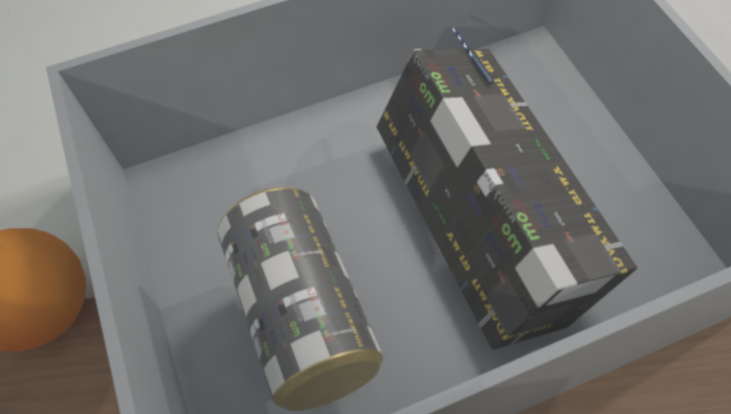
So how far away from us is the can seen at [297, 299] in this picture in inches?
14.2

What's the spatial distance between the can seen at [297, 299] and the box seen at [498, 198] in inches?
5.3

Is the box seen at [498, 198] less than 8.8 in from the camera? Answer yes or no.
No.

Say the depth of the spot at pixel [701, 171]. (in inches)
18.1

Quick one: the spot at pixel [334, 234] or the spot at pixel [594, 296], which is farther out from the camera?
spot at pixel [334, 234]

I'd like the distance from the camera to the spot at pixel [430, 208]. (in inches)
18.2

